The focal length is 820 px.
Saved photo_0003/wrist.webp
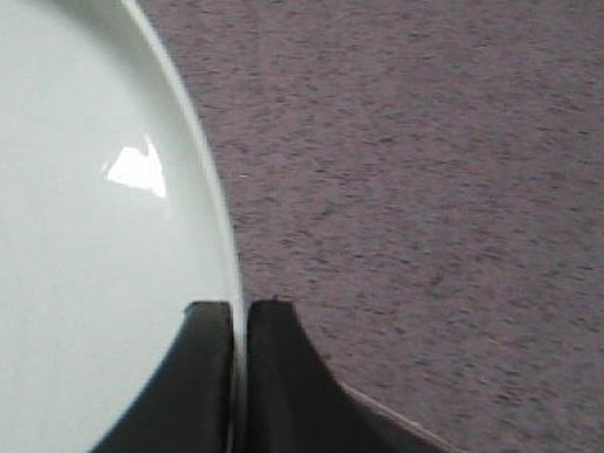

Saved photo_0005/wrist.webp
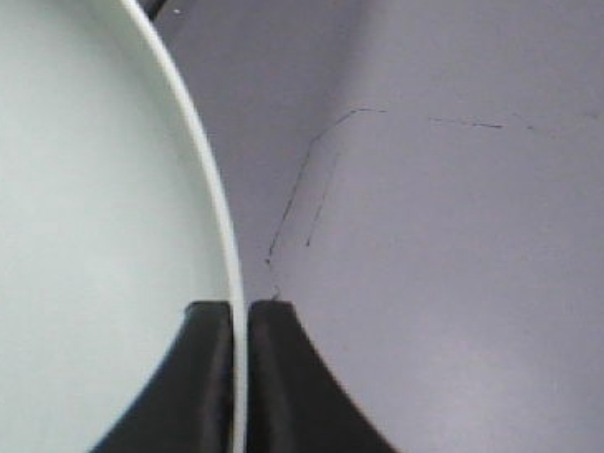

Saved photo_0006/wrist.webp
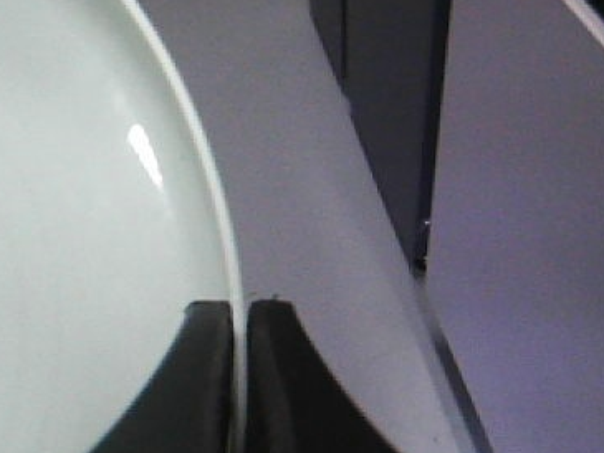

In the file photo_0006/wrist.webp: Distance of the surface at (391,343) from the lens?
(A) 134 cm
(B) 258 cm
A
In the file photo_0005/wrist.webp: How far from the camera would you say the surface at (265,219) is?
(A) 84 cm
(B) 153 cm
B
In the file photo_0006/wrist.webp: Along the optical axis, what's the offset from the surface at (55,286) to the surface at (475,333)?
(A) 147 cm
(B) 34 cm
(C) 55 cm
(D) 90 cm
D
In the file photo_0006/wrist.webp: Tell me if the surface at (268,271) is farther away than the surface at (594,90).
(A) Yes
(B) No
A
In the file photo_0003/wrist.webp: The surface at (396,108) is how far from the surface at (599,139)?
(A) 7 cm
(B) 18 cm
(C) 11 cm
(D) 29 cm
C
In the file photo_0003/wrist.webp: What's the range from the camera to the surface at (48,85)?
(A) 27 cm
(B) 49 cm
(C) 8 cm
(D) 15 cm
D
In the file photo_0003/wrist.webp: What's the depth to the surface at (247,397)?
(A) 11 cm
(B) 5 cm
A
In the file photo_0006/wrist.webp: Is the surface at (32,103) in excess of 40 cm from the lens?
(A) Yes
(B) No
B
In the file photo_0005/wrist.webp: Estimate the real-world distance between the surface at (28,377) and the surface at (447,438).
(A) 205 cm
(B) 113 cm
B
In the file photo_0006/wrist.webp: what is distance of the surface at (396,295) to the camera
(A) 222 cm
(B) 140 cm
B
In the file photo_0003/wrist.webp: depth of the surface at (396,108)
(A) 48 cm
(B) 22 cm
A
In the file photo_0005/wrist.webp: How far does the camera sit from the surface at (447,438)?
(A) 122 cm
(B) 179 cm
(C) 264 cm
A
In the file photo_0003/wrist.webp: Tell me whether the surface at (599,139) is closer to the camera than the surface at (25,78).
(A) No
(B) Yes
A
